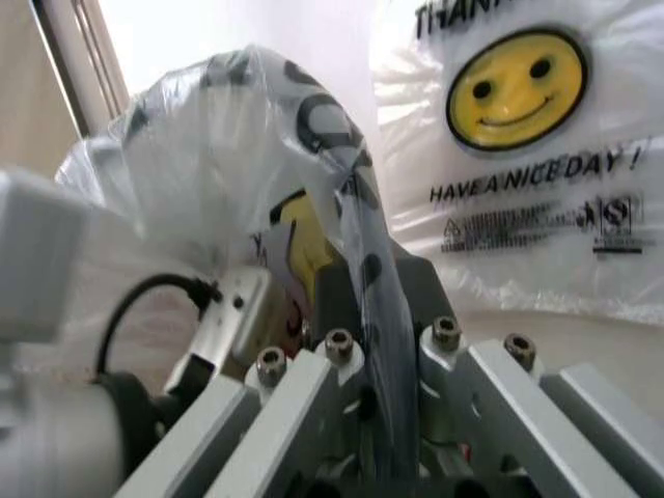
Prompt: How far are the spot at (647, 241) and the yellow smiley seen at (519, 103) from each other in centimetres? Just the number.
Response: 15.2

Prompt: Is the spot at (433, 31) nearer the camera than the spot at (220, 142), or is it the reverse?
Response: spot at (220, 142)

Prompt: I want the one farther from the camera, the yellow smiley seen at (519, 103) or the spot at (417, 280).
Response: yellow smiley seen at (519, 103)

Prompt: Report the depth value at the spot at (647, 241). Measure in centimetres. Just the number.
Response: 31.0

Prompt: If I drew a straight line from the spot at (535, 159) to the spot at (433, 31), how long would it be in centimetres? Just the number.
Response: 15.0

